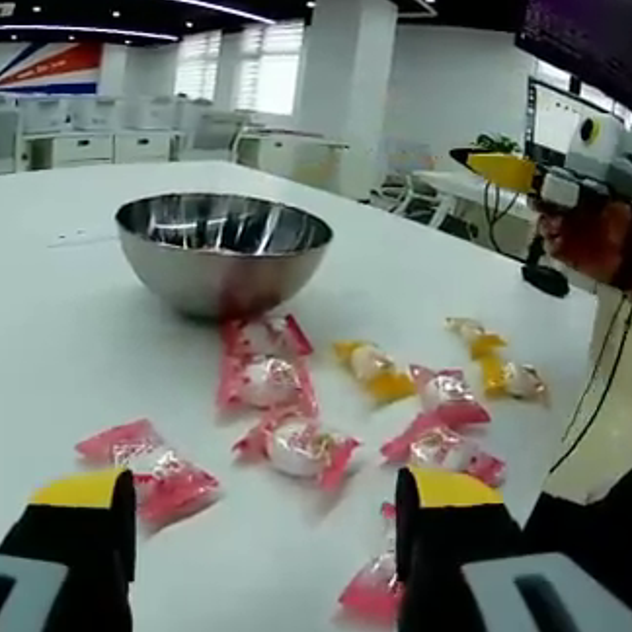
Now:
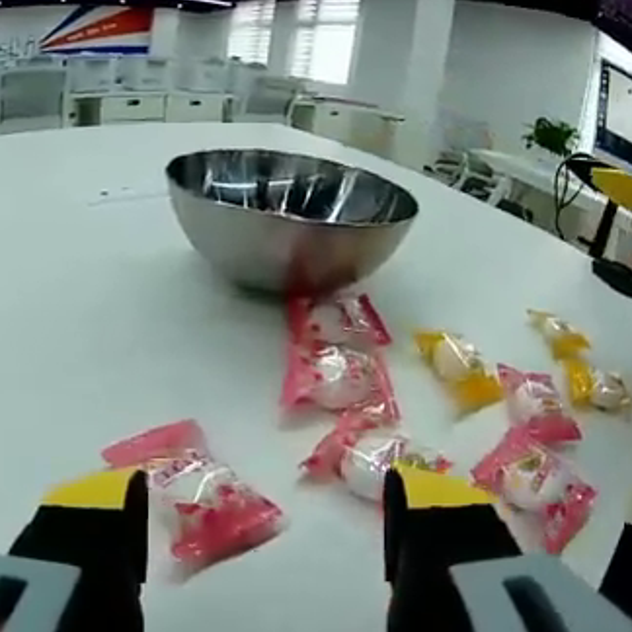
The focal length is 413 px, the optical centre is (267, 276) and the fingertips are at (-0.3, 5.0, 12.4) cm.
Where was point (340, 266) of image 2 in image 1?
[263, 292]
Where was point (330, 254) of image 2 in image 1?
[255, 282]
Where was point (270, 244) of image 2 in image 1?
[205, 277]
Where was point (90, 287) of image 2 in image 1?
[55, 320]
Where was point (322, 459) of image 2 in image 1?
[252, 443]
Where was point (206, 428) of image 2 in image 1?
[157, 424]
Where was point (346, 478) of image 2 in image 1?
[271, 458]
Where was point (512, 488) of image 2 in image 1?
[417, 461]
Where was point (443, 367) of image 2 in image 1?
[360, 369]
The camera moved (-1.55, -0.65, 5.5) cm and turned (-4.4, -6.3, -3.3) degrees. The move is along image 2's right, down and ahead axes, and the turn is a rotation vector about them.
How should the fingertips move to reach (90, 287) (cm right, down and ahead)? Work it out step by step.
In image 1: (55, 320)
Lens distortion: too large to triangulate
Depth by eye ≈ 30.3 cm
Right of the camera ≈ -13.9 cm
Down from the camera ≈ 0.9 cm
From the fingertips = (right, down, depth) - fingertips = (-13.9, 0.9, 30.3) - (-0.3, 5.0, 12.4) = (-13.6, -4.1, 17.9) cm
Between the fingers? no
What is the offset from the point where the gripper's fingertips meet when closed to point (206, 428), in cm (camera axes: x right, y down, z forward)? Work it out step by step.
In image 1: (157, 424)
Lens distortion: too large to triangulate
Depth by eye ≈ 20.2 cm
Right of the camera ≈ -3.1 cm
Down from the camera ≈ 7.9 cm
From the fingertips = (right, down, depth) - fingertips = (-3.1, 7.9, 20.2) - (-0.3, 5.0, 12.4) = (-2.8, 2.9, 7.8) cm
Between the fingers? no
